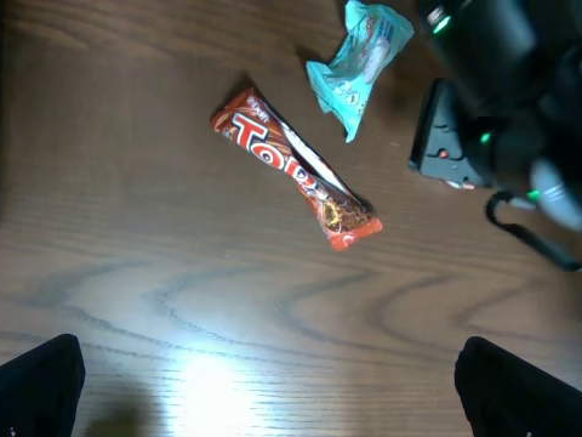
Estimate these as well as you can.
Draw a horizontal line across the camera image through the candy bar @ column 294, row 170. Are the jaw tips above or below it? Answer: Below
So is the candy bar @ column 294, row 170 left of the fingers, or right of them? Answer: Right
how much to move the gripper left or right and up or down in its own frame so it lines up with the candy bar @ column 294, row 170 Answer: Right: 2.2 cm / down: 3.7 cm
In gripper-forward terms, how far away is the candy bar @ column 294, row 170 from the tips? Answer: 24.4 cm
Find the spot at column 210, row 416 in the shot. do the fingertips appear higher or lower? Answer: Higher
